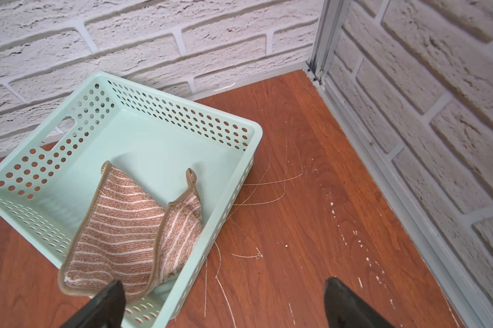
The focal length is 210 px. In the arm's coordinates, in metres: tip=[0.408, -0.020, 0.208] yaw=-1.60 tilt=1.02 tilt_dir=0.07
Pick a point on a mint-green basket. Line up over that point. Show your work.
Mint-green basket: at (165, 111)
Spot straight below the gripper: (254, 304)
Gap right in the picture: about -0.139 m
Gap up in the picture: about 0.273 m
Picture right, in the arm's axes = (cos(yaw), sin(yaw)) = (cos(-1.60), sin(-1.60)) = (-0.029, -1.000)
Picture up, in the arm's axes = (-sin(yaw), cos(yaw)) = (1.000, -0.029)
Move = gap right * picture right + gap up * picture up = -0.139 * (-0.029, -1.000) + 0.273 * (1.000, -0.029) = (0.277, 0.131) m
Goal = tip + move = (0.408, -0.020) + (0.277, 0.131) = (0.685, 0.111) m
Length of the move = sqrt(0.277^2 + 0.131^2) = 0.306 m
Lined up before the move (within 0.02 m)? 0.306 >= 0.02, so no
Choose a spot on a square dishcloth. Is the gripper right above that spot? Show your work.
Square dishcloth: at (133, 229)
Spot straight below the gripper: (254, 304)
Gap right in the picture: about -0.172 m
Gap up in the picture: about 0.088 m
Picture right, in the arm's axes = (cos(yaw), sin(yaw)) = (cos(-1.60), sin(-1.60)) = (-0.029, -1.000)
Picture up, in the arm's axes = (-sin(yaw), cos(yaw)) = (1.000, -0.029)
Move = gap right * picture right + gap up * picture up = -0.172 * (-0.029, -1.000) + 0.088 * (1.000, -0.029) = (0.093, 0.169) m
Goal = tip + move = (0.408, -0.020) + (0.093, 0.169) = (0.501, 0.149) m
Length of the move = sqrt(0.093^2 + 0.169^2) = 0.193 m
Lined up (within 0.02 m)? 0.193 >= 0.02, so no
